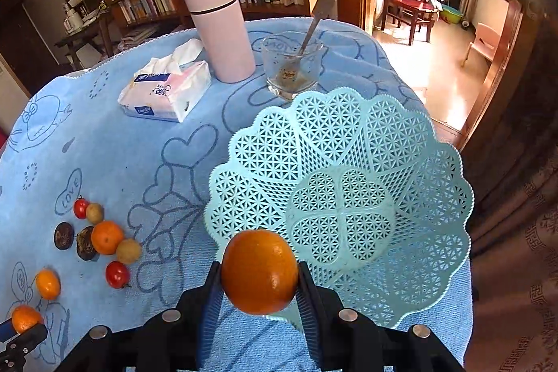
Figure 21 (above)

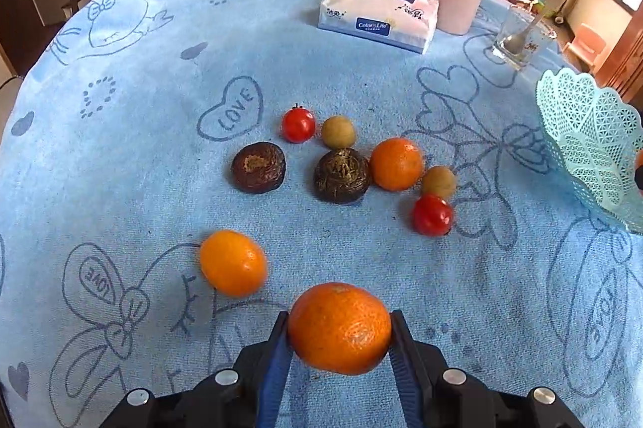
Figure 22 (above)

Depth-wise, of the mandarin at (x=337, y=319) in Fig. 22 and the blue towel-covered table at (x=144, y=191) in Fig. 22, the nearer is the mandarin.
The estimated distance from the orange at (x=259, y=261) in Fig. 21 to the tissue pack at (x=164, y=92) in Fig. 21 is 0.28 meters.
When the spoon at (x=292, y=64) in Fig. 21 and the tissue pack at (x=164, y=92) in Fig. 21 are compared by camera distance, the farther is the tissue pack.
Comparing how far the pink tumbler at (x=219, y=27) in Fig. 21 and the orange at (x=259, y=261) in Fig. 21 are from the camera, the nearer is the orange.
